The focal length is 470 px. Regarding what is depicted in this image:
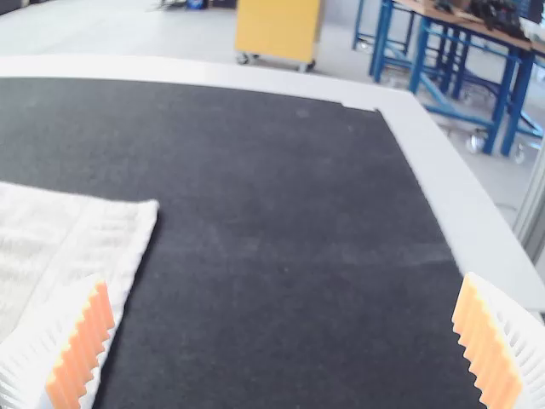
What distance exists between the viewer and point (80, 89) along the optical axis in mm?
789

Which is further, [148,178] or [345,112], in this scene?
[345,112]

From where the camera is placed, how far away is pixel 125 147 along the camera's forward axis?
1.968 feet

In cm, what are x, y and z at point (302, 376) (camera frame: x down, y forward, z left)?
(11.7, 32.2, -1.7)

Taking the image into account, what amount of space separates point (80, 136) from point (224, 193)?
254 millimetres

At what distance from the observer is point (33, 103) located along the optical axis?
2.343 feet

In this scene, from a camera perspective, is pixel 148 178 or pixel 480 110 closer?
pixel 148 178

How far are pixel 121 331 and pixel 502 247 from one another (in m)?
0.45

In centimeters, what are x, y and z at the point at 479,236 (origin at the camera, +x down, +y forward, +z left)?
(2.7, 54.4, -25.3)

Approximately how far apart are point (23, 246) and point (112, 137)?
10.96 inches

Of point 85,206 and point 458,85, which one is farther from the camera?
point 458,85

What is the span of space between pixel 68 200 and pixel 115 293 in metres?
0.16

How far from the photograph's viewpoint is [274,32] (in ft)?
11.23

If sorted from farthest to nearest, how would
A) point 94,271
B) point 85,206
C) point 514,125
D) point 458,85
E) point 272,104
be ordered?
1. point 458,85
2. point 514,125
3. point 272,104
4. point 85,206
5. point 94,271

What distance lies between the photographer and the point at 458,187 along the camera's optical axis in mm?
656

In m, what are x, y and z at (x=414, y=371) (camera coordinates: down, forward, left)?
(0.123, 0.336, -0.106)

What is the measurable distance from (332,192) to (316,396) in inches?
12.07

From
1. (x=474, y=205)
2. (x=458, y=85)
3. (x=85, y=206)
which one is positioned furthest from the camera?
(x=458, y=85)

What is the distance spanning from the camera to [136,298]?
0.36 meters

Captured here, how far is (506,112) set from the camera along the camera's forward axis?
3.69m

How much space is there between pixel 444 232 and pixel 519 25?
3.29m

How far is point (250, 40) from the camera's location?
11.420 ft

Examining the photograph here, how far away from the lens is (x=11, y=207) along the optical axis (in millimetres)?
436
